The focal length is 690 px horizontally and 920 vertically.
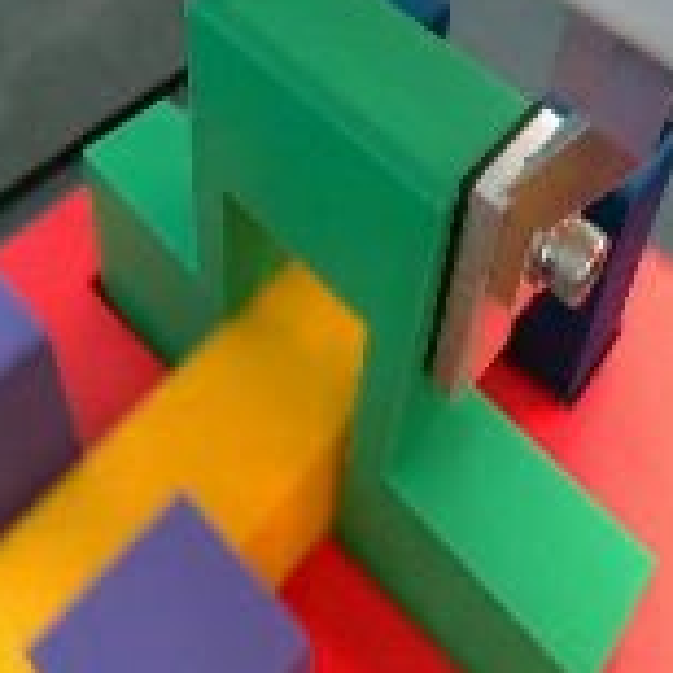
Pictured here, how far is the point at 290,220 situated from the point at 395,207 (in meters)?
0.029

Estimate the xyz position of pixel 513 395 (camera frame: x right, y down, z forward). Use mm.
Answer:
(50, 13, 196)

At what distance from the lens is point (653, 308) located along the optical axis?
0.715 feet

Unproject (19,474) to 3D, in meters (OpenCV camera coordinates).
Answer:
(-0.067, 0.022, 0.139)

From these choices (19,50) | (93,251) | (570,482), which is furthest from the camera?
(19,50)

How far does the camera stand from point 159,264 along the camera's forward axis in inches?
7.11

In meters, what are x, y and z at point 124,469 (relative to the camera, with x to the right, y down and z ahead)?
(-0.046, 0.022, 0.145)

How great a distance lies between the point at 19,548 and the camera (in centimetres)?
13.5

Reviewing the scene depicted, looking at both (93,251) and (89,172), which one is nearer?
(89,172)

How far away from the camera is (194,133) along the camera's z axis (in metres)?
0.150

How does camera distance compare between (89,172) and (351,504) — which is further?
(89,172)

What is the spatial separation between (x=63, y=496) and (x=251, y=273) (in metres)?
0.060

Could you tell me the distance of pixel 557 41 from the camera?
1.365ft

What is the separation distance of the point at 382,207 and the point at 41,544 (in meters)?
0.085

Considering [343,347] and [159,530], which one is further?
[343,347]

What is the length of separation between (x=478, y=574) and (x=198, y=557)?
5.9cm

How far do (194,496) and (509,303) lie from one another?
0.071 m

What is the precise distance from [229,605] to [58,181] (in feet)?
0.906

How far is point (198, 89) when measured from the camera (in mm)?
142

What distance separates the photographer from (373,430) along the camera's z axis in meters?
0.142

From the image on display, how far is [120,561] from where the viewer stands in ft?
0.345

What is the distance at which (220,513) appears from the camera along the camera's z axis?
0.141 metres

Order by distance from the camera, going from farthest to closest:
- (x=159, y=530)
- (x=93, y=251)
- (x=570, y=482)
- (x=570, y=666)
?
(x=93, y=251)
(x=570, y=482)
(x=570, y=666)
(x=159, y=530)
